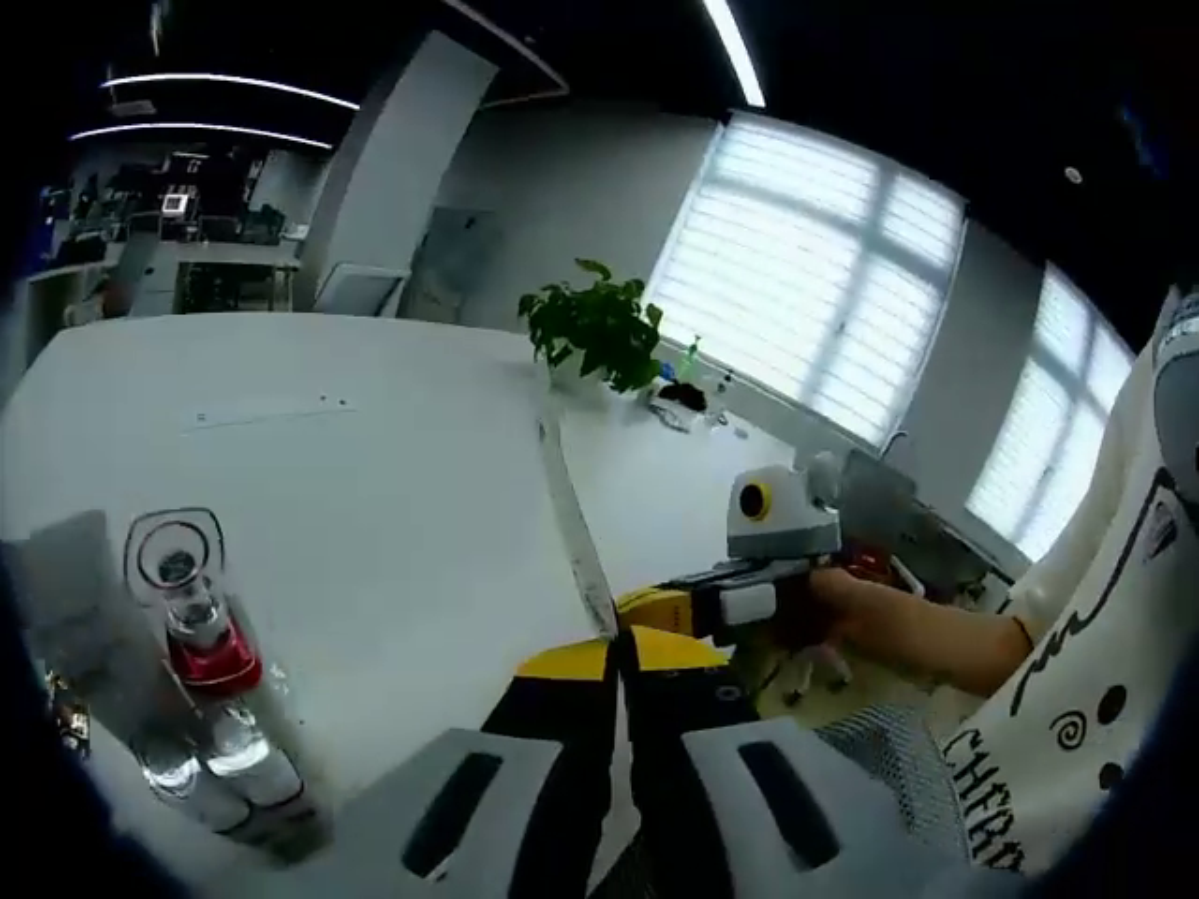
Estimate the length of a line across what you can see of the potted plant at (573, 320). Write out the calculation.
Physical size ≈ 35.6 cm
Opposite edges: (519, 310), (658, 336)
Size in the image = √((658 - 519)² + (336 - 310)²) = 141 px
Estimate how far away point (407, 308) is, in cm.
319.1
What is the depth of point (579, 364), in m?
0.916
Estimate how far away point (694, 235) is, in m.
2.239
